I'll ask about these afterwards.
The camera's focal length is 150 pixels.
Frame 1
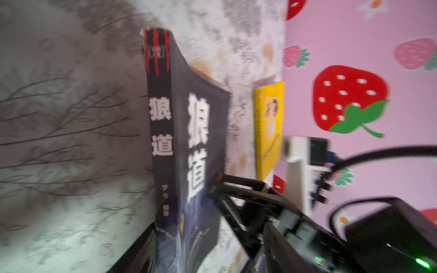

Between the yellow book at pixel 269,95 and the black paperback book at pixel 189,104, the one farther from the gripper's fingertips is the yellow book.
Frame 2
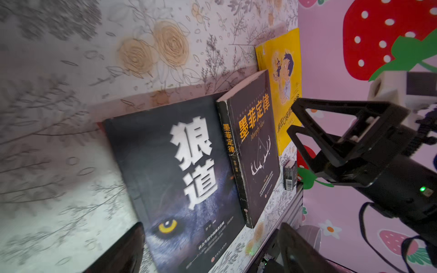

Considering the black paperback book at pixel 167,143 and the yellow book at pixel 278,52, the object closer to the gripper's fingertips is the black paperback book.
